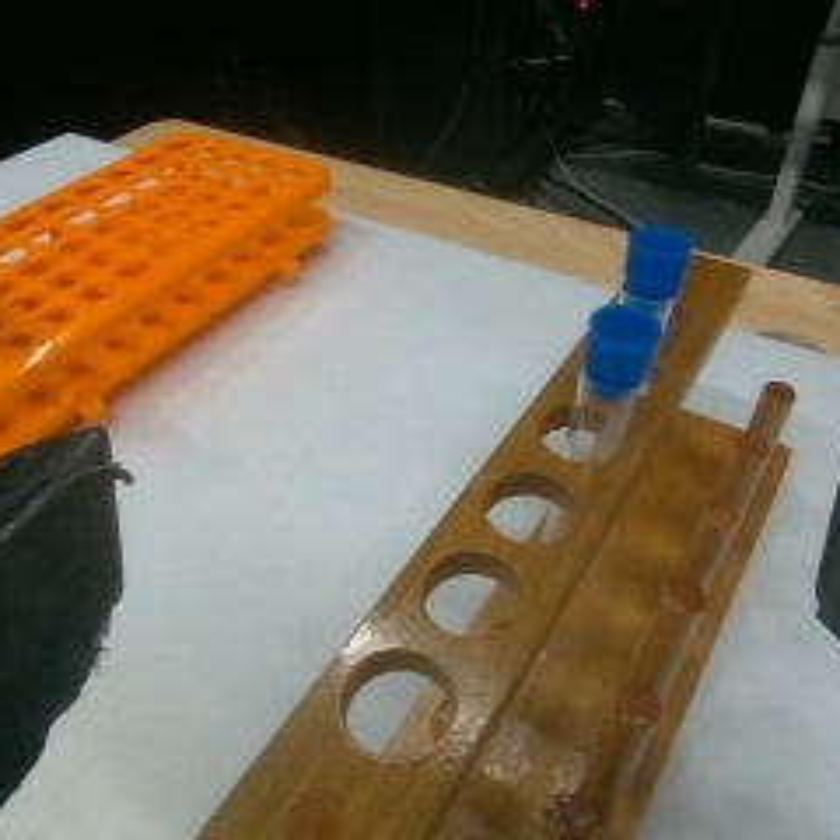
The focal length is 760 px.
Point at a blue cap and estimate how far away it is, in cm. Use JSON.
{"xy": [656, 260], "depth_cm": 19.4}
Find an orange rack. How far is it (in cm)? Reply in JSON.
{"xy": [89, 278], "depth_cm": 35.0}
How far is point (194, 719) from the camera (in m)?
0.240
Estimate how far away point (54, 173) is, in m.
0.555
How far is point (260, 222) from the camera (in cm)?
38.9
